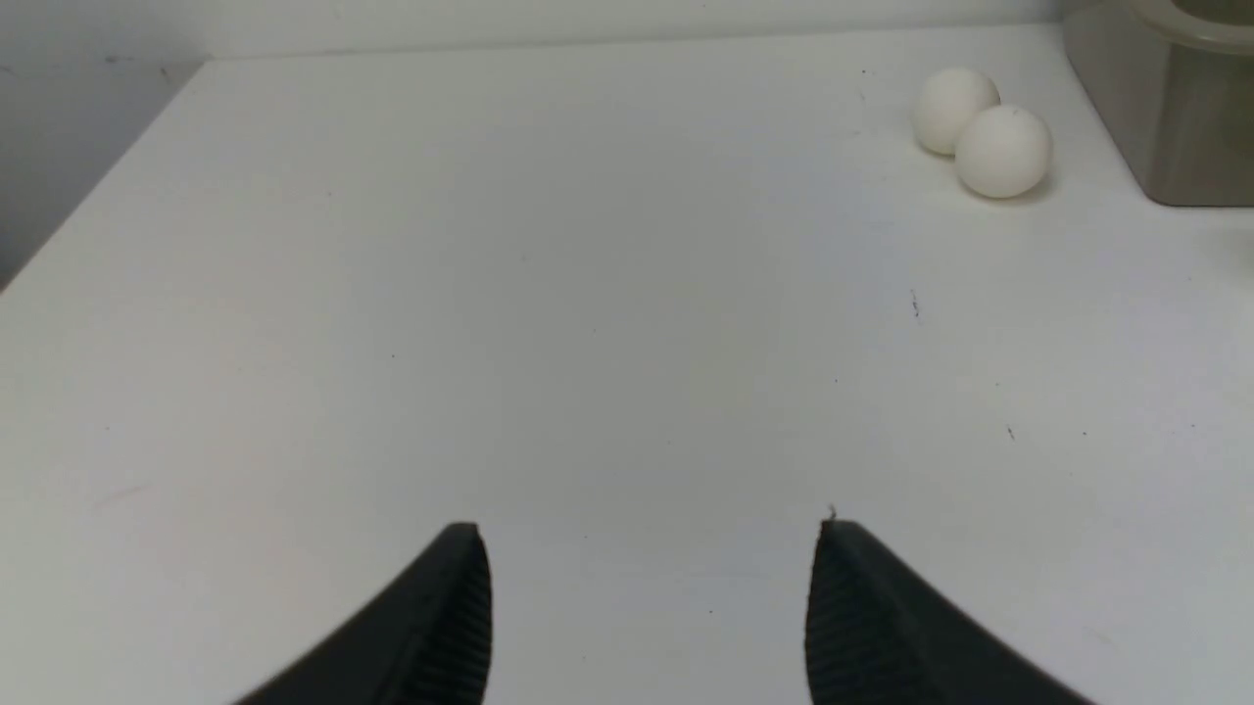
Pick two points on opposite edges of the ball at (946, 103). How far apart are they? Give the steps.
Physical size ≈ 2.9 cm
Edges: (924, 83), (968, 123)
Size in pixels = √((968 − 924)² + (123 − 83)²) = 59 px
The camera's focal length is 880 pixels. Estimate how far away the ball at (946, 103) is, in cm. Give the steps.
Depth = focal length × physical size / size in pixels = 880 × 2.9 / 59 = 43.3 cm
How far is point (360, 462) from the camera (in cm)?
31.1
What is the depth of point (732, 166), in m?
0.436
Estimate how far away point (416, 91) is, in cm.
51.8
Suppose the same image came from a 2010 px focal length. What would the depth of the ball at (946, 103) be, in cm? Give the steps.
Depth = focal length × physical size / size in pixels = 2010 × 2.9 / 59 = 98.8 cm
